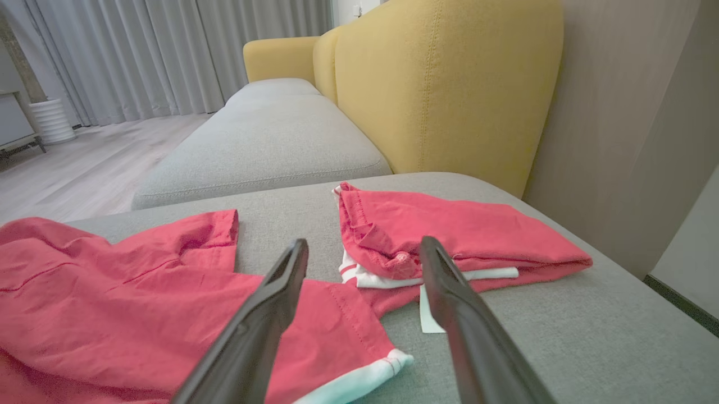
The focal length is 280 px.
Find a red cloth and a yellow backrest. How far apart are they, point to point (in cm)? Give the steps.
Red cloth: at (490, 237), depth ≈ 24.2 cm
Yellow backrest: at (447, 62), depth ≈ 47.6 cm
Difference in the image plane ≈ 29.6 cm
Depth difference = 47.6 − 24.2 = 23.4 cm
Distance = √(difference in the image plane² + depth difference²) = √(29.6² + 23.4²) = 37.7 cm
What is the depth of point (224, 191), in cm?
53.9
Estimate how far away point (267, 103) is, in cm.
110.8
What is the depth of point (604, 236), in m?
0.528
